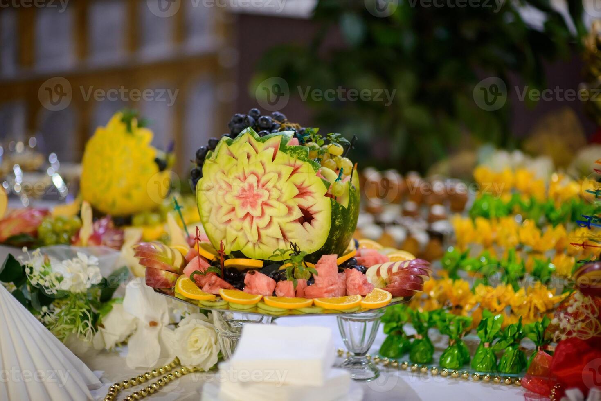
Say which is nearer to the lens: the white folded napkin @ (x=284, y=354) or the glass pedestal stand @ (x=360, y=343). white folded napkin
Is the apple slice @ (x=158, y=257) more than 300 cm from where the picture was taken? no
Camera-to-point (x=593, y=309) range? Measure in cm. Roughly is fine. 113
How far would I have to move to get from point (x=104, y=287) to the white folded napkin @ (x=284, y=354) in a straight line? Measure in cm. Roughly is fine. 45
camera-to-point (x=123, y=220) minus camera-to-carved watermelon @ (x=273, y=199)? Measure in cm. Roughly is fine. 47
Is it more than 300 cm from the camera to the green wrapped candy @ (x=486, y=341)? no
